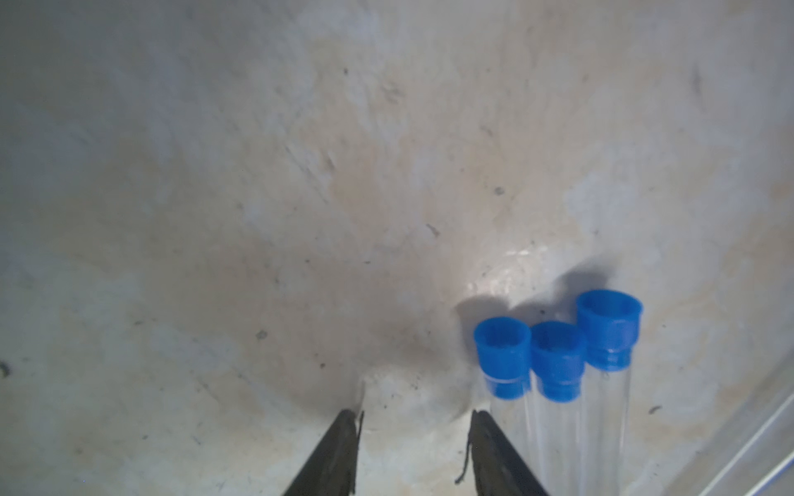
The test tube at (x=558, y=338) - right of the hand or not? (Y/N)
Y

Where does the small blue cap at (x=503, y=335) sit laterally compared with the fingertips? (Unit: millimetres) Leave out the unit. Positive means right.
+27

